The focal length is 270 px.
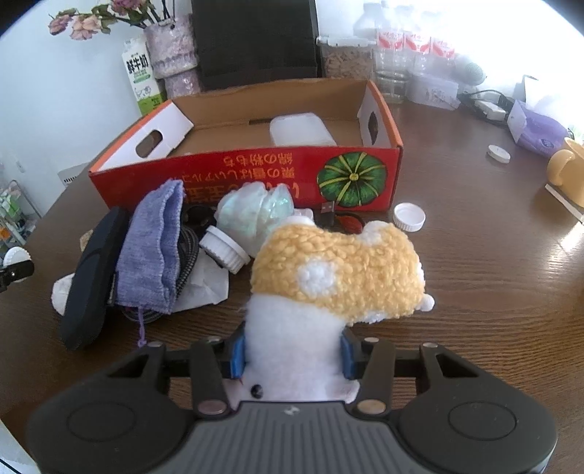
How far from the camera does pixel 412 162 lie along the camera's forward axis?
0.976ft

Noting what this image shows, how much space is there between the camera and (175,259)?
164 millimetres

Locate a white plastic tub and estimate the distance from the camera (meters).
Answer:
[300,129], 0.276 meters

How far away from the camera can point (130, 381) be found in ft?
0.195

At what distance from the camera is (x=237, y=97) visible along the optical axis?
14.46 inches

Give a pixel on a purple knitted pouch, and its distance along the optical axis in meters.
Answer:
(153, 244), 0.163 meters

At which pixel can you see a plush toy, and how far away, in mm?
(336, 269), 118 mm

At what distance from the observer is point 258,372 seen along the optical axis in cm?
10.4

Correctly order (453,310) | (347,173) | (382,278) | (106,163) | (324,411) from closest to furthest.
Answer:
(324,411) < (382,278) < (453,310) < (347,173) < (106,163)

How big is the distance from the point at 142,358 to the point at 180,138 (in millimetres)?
407

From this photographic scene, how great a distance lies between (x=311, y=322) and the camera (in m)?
0.112

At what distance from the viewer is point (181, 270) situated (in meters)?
0.182

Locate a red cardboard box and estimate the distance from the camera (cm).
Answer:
(255, 175), 22.4 cm

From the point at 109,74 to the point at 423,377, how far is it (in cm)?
99.9

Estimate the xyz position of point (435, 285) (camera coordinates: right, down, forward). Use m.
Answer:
(0.112, 0.018, 0.193)

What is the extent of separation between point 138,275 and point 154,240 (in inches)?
1.16

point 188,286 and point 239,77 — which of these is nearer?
point 188,286

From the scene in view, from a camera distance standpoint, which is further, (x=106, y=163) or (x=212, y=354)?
(x=106, y=163)

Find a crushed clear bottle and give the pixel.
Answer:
(252, 215)

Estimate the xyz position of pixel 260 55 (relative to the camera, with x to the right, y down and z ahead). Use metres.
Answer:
(-0.066, -0.426, 0.436)

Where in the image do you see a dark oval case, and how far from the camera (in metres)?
[91, 277], 0.169 metres

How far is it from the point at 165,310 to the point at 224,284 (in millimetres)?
53

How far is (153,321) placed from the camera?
0.196 m
